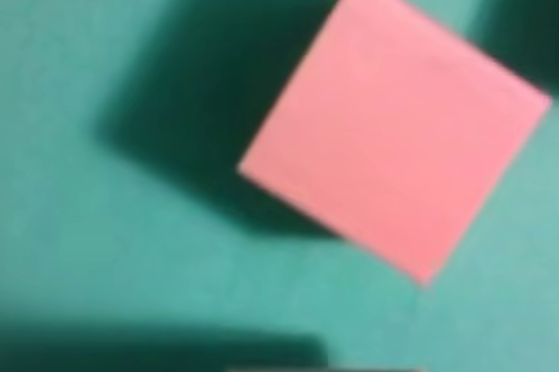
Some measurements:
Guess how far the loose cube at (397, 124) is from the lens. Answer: Roughly 11.0 centimetres
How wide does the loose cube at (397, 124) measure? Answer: Roughly 3.1 centimetres
